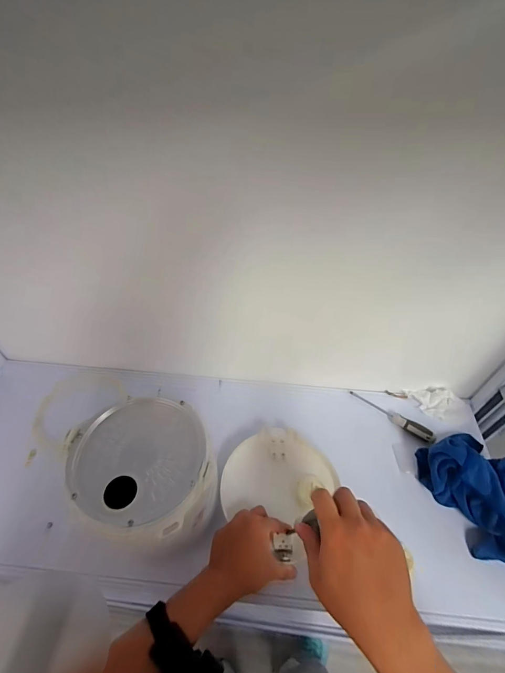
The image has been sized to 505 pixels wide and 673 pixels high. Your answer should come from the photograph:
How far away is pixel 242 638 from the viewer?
119.4 centimetres

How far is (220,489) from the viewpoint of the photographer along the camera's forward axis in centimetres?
56.7

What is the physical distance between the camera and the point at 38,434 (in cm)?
72.9

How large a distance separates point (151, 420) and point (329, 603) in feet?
1.041

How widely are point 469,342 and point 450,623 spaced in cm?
54.1

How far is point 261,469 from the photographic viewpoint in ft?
1.984

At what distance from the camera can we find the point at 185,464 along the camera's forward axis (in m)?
0.458

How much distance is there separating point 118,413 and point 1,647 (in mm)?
526

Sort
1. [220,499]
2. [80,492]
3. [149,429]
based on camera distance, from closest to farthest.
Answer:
[80,492], [149,429], [220,499]

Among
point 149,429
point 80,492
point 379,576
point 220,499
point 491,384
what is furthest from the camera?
point 491,384

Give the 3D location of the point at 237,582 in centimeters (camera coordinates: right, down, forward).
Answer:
(-2.0, 32.3, 43.7)

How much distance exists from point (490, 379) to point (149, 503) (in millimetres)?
705

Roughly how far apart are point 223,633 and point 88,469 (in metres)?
1.133

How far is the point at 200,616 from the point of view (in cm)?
40.6

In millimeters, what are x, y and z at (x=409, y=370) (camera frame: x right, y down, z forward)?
(359, 77, 762)

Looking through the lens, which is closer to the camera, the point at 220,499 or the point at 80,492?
the point at 80,492

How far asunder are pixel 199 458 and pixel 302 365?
1.387 ft

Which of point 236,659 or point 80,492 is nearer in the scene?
point 80,492

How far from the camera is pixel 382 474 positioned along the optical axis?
732 millimetres

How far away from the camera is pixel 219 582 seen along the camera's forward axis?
1.415 ft

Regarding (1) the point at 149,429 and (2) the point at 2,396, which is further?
(2) the point at 2,396

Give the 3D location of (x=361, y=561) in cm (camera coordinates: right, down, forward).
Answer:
(10.2, 21.0, 31.1)

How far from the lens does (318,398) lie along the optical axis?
0.781 meters
